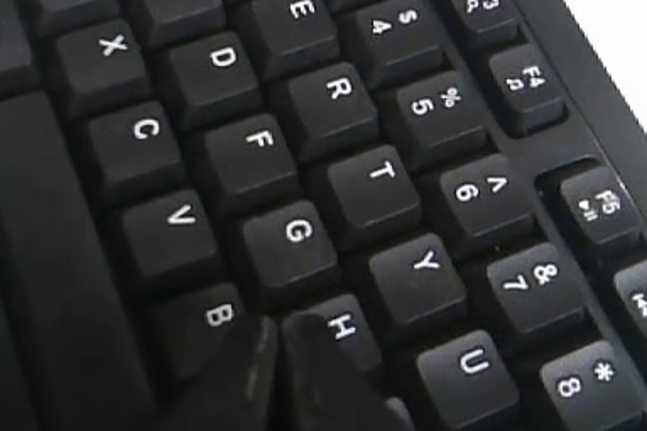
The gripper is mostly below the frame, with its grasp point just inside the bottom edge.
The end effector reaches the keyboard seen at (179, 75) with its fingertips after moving 18 mm left, 38 mm up and 55 mm forward.
